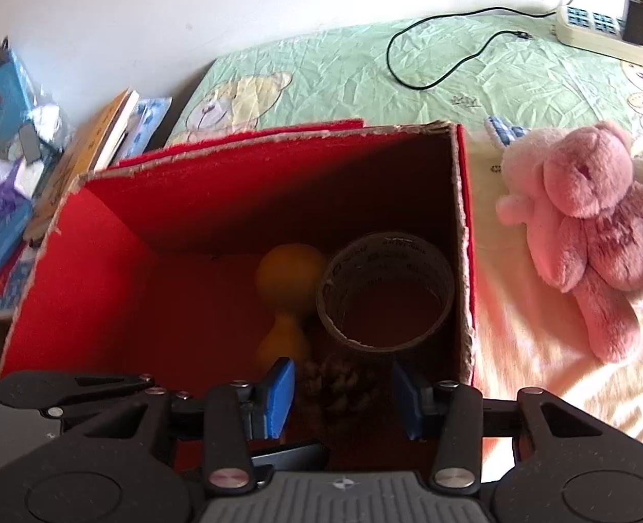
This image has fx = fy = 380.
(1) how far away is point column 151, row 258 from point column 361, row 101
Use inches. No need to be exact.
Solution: 11 in.
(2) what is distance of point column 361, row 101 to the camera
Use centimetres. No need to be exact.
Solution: 42 cm.
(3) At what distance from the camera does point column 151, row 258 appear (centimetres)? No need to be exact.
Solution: 36 cm.
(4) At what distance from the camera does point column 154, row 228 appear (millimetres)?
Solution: 323 mm.
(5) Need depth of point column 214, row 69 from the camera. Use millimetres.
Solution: 572 mm.
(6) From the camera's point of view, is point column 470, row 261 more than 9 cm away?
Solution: Yes.
